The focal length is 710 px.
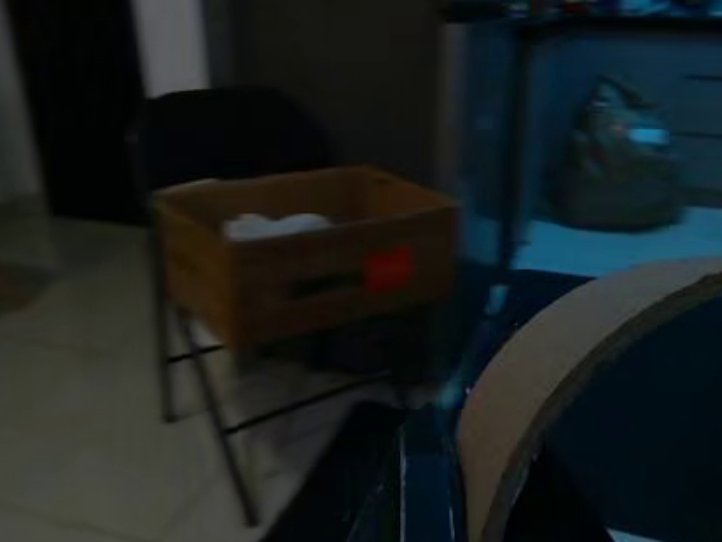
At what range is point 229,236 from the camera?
1.23 m

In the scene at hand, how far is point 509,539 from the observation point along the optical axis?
0.223ft

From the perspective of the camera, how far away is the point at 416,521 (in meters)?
0.07

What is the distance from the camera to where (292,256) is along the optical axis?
108.3cm

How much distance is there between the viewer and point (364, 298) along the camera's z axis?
3.913ft

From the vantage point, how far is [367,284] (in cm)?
118.5

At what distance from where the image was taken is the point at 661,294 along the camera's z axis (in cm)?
6.8

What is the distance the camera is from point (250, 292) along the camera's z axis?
1065 mm
